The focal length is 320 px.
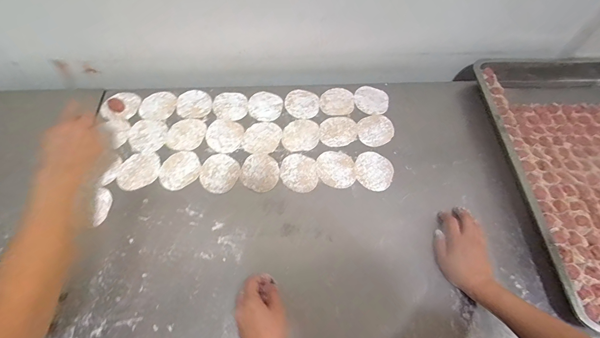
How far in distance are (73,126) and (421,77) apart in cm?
78.1

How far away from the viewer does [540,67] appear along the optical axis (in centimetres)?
75.8

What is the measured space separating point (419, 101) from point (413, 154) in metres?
0.17

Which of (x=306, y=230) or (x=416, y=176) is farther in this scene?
(x=416, y=176)

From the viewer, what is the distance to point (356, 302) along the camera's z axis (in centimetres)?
53.5

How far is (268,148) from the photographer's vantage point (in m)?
0.68

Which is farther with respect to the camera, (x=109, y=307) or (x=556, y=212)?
(x=556, y=212)

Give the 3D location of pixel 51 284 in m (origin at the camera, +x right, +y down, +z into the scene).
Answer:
(-0.315, 0.146, 0.401)

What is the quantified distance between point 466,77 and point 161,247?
77.3 cm

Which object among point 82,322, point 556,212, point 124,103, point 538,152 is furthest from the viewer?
point 124,103

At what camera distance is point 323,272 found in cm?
55.2

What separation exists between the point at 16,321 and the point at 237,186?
36.7 cm

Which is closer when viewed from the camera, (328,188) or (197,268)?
(197,268)

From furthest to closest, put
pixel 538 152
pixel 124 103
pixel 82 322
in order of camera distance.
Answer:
1. pixel 124 103
2. pixel 538 152
3. pixel 82 322

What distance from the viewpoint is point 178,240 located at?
578mm

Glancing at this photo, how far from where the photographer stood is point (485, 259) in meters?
0.53

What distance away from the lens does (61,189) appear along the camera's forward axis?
0.46 meters

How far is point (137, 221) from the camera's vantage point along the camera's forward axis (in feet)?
1.94

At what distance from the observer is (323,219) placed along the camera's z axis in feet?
1.96

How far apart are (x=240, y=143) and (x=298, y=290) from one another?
326 millimetres

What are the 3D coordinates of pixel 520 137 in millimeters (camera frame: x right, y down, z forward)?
(455, -65, 652)

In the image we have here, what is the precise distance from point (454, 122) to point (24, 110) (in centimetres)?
99.4

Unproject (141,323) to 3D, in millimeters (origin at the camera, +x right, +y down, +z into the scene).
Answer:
(-253, 247, 505)
